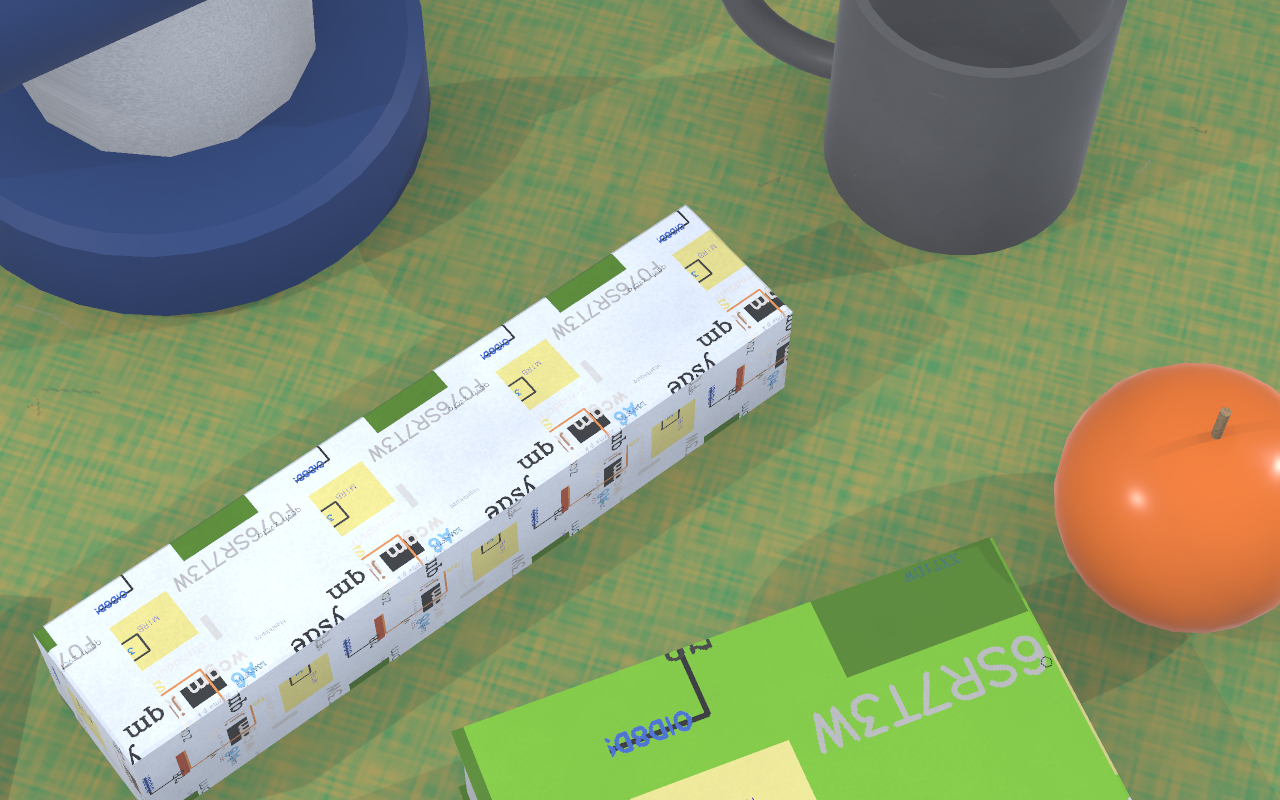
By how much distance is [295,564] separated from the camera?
1.929 ft

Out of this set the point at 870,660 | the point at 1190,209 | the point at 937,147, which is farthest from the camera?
the point at 1190,209

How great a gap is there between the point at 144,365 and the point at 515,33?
14.4 cm

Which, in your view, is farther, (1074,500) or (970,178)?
(970,178)

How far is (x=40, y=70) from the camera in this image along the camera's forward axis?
58.2 centimetres

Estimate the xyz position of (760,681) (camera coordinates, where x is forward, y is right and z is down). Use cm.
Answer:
(57.8, 2.7, 6.4)

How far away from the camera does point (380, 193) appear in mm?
669

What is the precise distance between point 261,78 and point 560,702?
0.595 ft

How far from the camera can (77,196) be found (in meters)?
0.64

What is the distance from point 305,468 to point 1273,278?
262 millimetres

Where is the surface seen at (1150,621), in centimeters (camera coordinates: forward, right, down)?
(60.0, 12.0, 5.2)

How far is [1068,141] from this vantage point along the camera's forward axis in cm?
65.1

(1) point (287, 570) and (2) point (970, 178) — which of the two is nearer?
(1) point (287, 570)

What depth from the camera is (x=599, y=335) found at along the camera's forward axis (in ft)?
2.04

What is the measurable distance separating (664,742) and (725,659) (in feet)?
0.08

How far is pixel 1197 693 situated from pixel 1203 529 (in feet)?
0.18

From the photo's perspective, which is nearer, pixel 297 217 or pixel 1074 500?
pixel 1074 500

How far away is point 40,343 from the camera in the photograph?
2.171ft

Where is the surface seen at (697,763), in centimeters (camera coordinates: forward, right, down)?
(56.8, 1.3, 8.1)

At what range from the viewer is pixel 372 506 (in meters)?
0.60

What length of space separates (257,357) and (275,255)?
0.03 meters

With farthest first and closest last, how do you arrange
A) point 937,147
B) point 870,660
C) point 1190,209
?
point 1190,209 > point 937,147 > point 870,660

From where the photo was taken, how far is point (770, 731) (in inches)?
22.52
